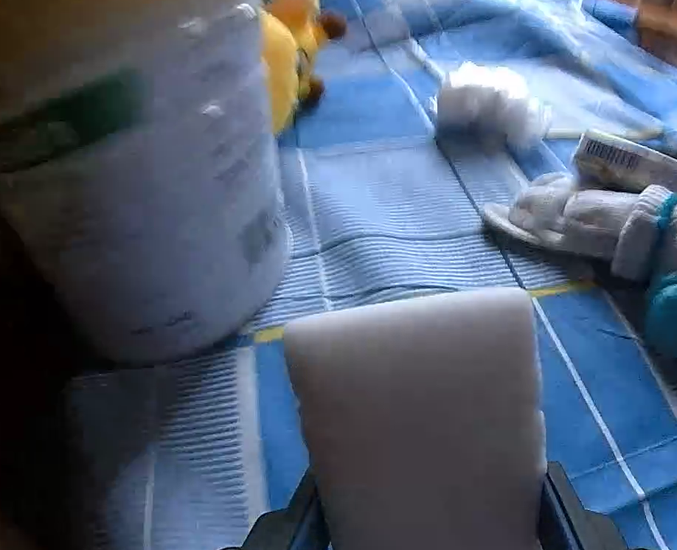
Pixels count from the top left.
Q: Depth reading at the sponge block located at (431, 465)? Use m. Answer in JSON.
A: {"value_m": 0.093}
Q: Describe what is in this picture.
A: A gripper holds a white foam-like block above a blue and white patterned cloth, with a large white tub, a yellow toy, a crumpled white item, a small box with a barcode and a grey and teal knitted item around it.
Q: Compute the depth of pixel (146, 314) in camera coordinates. Use m. Answer in JSON.
A: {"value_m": 0.170}
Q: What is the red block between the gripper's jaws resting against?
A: The block is white, not red; the jaws are on either side of it.
